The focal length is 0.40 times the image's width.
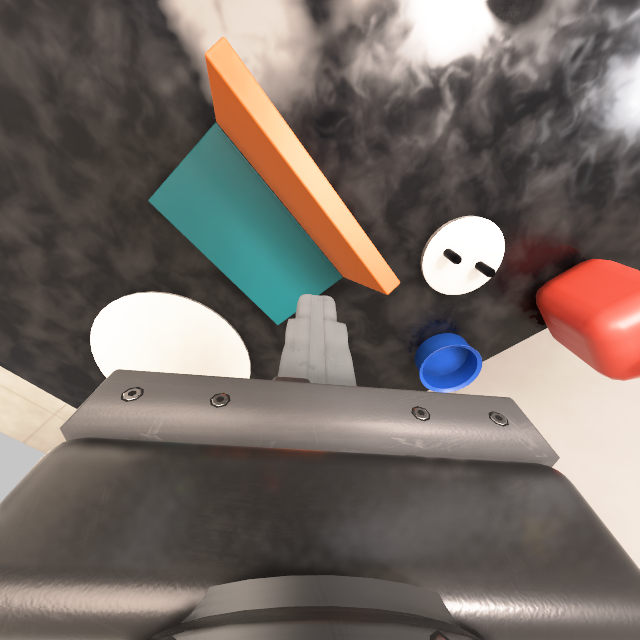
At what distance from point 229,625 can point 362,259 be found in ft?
0.78

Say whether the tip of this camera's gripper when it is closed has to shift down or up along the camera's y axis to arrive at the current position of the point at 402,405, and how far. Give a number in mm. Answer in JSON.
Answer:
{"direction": "down", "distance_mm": 28}

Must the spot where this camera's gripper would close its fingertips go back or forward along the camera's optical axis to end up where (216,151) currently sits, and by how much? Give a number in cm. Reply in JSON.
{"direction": "forward", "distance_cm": 13.9}

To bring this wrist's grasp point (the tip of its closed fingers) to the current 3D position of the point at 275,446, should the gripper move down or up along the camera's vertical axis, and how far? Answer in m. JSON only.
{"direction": "down", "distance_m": 0.033}

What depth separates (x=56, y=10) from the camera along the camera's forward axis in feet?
0.88

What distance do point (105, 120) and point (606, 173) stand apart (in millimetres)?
589

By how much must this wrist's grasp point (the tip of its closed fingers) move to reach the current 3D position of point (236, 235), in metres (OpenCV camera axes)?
(-0.100, -0.098, 0.184)

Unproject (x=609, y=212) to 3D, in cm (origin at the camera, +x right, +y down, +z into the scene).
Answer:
(37.6, -14.0, 36.6)

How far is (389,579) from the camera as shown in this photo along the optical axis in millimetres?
42

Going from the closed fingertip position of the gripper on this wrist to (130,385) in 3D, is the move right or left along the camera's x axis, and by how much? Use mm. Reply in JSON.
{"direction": "left", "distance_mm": 44}

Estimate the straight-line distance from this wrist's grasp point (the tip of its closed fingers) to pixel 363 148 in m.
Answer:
0.26

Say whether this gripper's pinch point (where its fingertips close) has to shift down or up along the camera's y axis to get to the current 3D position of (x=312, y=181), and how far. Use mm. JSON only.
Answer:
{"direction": "up", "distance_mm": 102}

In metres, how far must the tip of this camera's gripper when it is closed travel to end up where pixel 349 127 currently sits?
0.26

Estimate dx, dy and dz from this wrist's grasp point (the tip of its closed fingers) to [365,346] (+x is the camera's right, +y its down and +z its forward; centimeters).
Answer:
(7.9, 5.0, 30.6)

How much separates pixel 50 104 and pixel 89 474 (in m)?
0.44

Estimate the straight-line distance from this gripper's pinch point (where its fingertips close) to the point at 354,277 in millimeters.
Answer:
169

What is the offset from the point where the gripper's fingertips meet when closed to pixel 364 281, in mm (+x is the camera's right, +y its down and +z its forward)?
(50, -35, 133)

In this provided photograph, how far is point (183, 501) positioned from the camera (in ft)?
0.16

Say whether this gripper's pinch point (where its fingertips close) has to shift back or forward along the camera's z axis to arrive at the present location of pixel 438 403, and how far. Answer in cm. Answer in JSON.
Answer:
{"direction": "back", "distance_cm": 8.8}

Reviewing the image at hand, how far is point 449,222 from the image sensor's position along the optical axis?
36.7 centimetres
